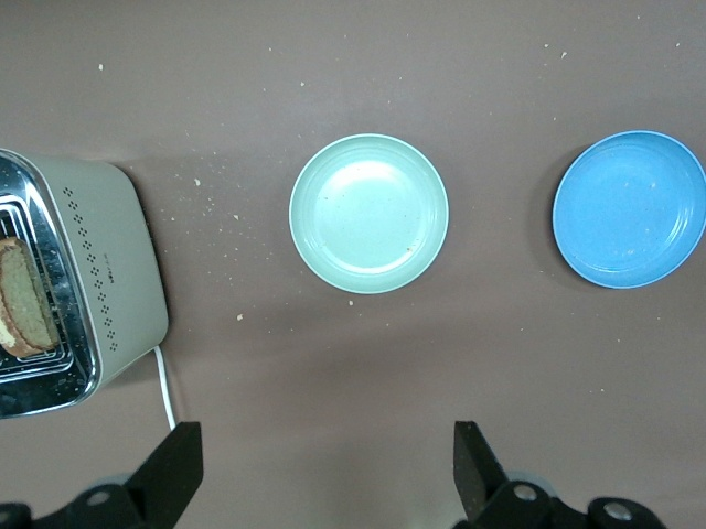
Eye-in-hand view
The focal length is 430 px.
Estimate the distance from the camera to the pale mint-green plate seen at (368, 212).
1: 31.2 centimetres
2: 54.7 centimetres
2: 54.7 centimetres
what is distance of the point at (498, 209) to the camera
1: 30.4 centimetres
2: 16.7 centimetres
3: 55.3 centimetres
3: 55.3 centimetres
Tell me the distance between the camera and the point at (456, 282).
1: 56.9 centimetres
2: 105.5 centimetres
1: 56.9 centimetres
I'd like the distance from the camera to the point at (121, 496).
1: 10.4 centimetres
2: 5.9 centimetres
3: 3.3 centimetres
1: 10.4 centimetres
